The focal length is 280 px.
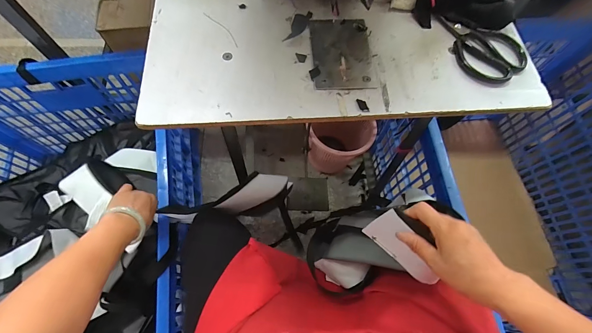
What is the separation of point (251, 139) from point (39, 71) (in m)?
0.60

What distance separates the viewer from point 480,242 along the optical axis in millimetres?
319

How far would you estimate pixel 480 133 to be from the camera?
112.5 centimetres

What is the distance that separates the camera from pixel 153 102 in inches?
15.65

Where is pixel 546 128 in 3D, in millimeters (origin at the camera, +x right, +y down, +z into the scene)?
(840, -127, 954)

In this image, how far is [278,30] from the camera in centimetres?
46.1

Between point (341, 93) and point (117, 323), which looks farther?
point (117, 323)

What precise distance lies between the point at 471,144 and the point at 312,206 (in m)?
0.73

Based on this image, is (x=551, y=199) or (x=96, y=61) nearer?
(x=96, y=61)

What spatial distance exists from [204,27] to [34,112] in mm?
788

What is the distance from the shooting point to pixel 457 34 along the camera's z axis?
45.8cm

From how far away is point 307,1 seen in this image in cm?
49.2

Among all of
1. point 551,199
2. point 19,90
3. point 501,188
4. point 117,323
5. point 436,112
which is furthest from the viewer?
point 501,188

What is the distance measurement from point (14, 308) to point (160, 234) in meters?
0.33

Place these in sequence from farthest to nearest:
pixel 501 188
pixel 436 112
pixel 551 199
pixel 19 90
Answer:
1. pixel 501 188
2. pixel 551 199
3. pixel 19 90
4. pixel 436 112

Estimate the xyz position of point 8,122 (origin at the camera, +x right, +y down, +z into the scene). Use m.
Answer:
(-0.898, -0.137, 0.887)

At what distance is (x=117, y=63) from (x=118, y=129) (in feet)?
0.80

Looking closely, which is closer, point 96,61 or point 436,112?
point 436,112

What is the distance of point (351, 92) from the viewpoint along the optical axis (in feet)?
1.38

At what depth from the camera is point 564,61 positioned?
852mm

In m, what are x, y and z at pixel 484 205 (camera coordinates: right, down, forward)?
(0.749, 0.155, 1.127)

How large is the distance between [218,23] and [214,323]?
0.46 meters

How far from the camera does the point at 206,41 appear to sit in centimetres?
44.9
